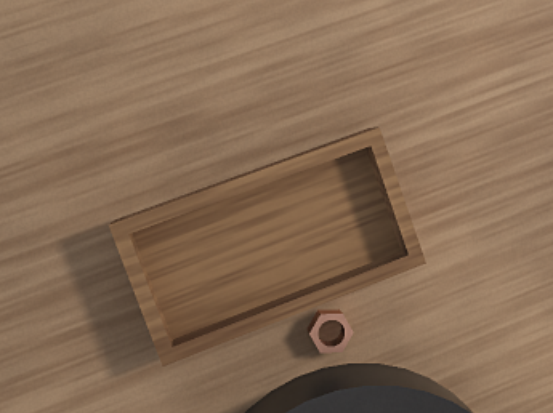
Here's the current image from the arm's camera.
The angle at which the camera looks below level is 82 deg.
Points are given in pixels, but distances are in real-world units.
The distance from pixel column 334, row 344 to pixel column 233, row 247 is 47 mm.
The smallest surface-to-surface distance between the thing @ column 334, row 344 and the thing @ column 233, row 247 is 5 mm.
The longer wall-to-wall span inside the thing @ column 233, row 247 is 80 mm.
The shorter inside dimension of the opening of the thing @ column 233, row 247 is 38 mm.
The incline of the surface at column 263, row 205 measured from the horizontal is 0 deg.
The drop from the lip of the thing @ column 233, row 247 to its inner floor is 9 mm.
